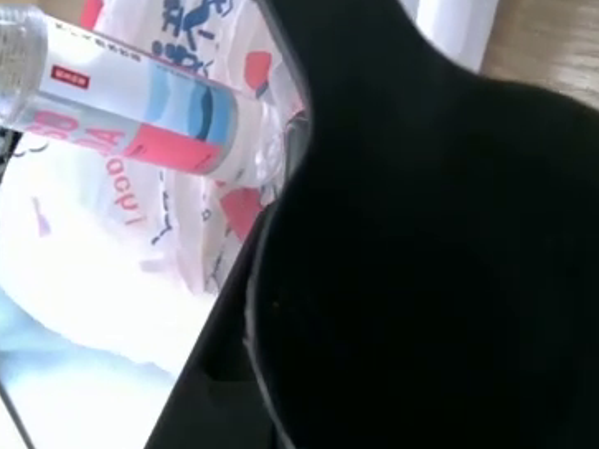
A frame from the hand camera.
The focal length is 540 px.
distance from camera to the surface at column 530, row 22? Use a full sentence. Relative to the camera, the surface at column 530, row 22 sits at a depth of 241 millimetres.
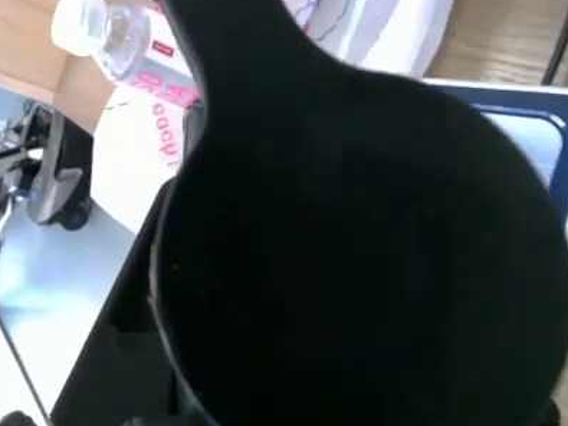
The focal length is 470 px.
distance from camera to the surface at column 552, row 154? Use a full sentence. Relative to the camera, the surface at column 552, row 154 sits at a depth of 207 millimetres.
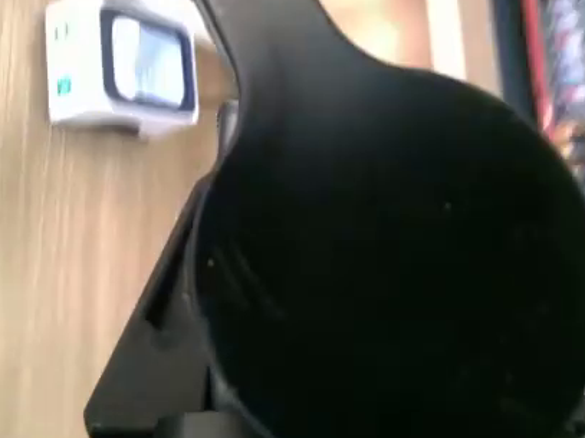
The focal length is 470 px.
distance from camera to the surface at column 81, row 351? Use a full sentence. Relative to the camera, the surface at column 81, row 351 sits at a depth of 379 millimetres.
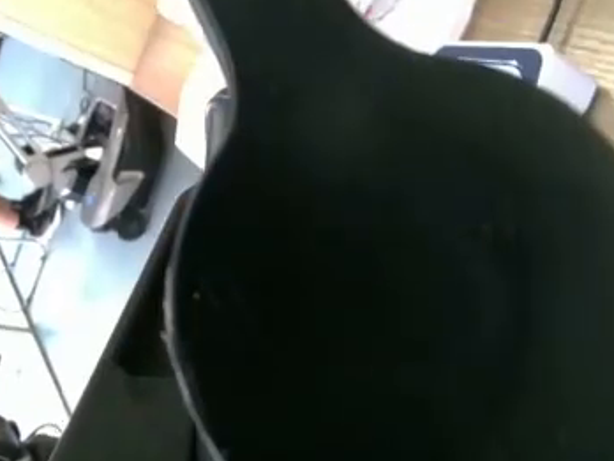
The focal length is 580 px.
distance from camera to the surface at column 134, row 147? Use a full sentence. Relative to the camera, the surface at column 134, row 147 sits at a depth of 2075 millimetres.
